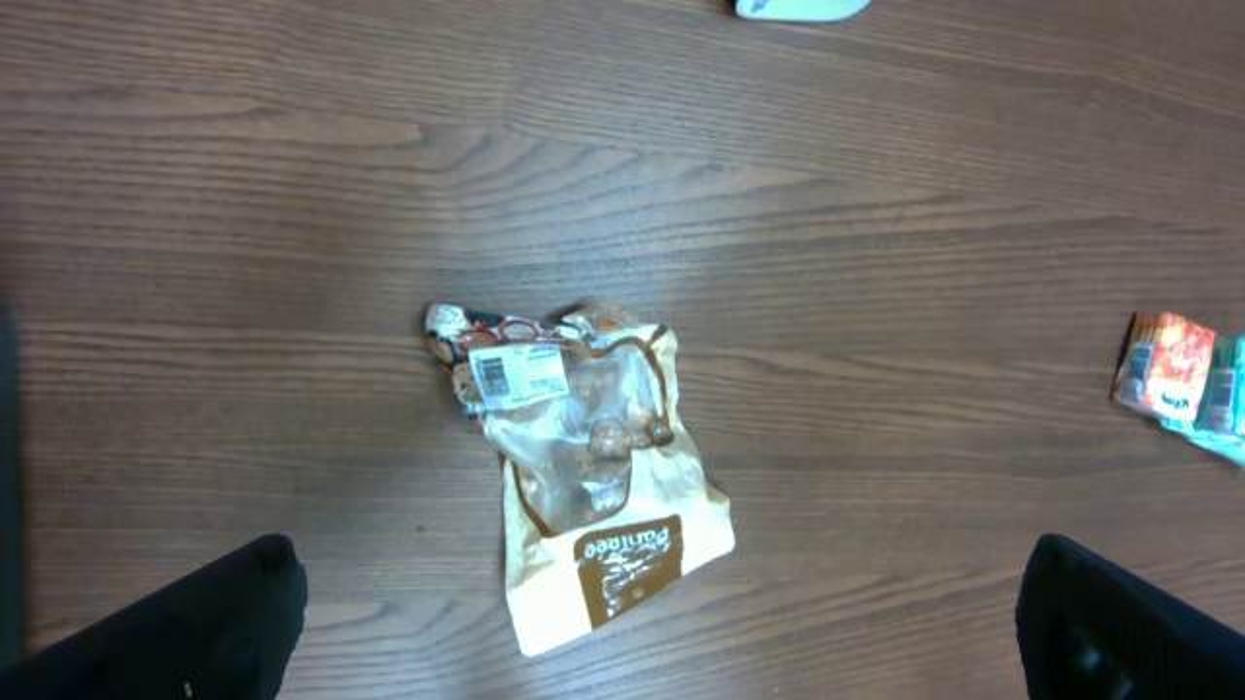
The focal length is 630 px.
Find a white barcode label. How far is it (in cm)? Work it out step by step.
Pixel: (516, 370)
Endpoints: (478, 382), (562, 365)
Apparent size = √((562 − 478)² + (382 − 365)²) = 86 px
Physical size ≈ 4.6 cm
Distance = focal length × physical size ÷ apparent size = 630 × 4.6 ÷ 86 = 33.7 cm
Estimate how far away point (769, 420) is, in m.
0.434
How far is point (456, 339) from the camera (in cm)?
35.6
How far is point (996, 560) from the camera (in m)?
0.493
